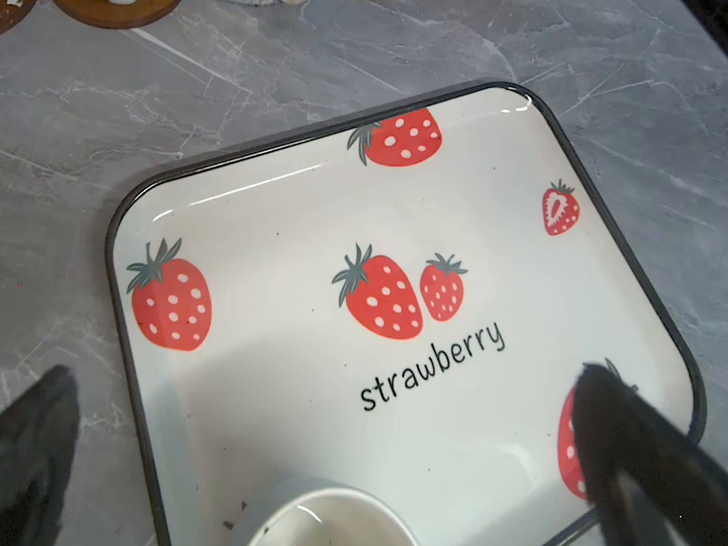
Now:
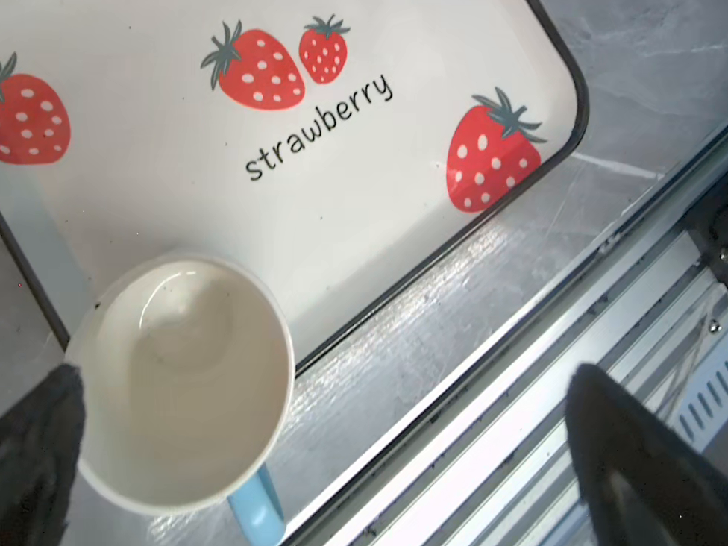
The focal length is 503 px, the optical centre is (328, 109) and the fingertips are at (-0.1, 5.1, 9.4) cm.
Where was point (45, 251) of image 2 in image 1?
[167, 445]
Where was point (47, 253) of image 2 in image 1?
[169, 448]
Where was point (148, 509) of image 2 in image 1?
out of view
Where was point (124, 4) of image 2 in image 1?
[278, 213]
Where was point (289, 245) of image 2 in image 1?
[394, 494]
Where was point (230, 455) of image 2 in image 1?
out of view
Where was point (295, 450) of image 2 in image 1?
out of view
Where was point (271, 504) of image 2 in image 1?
out of view
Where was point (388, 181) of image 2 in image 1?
[497, 443]
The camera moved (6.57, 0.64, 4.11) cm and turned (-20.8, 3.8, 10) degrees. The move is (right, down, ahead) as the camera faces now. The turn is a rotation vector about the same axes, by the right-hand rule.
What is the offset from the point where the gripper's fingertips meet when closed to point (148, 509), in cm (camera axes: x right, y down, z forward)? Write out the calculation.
In image 1: out of view, so can't triangulate
Estimated depth: about 17.0 cm
Right of the camera: about -6.0 cm
Down from the camera: about 12.6 cm
Offset = (right, down, depth) - fingertips = (-6.0, 12.6, 17.0) - (-0.1, 5.1, 9.4) = (-5.9, 7.5, 7.6) cm
If I closed now, would that point be between the fingertips? no
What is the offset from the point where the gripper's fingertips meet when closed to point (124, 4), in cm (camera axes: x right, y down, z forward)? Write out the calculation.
In image 1: (278, 213)
Lens distortion: small
Corrected for the turn = (278, 213) rotated by (20.8, -3.8, -10) degrees = (247, 39)
Disparity in x = 247 - 124 = 123 px
Pixels from centre = 247 - 328 = -81 px
Depth = (focal length * move right - pixels from centre * move ahead) / disparity = (503 * 6.57 - (-81) * 4.11) / 123 = (3304.71 - (-332.91)) / 123 = 3637.62 / 123 = 29.6 cm
Right of the camera: about -11.9 cm
Down from the camera: about -5.7 cm
Offset = (right, down, depth) - fingertips = (-11.9, -5.7, 29.6) - (-0.1, 5.1, 9.4) = (-11.8, -10.8, 20.2) cm
If I closed now, would that point be between the fingertips? no
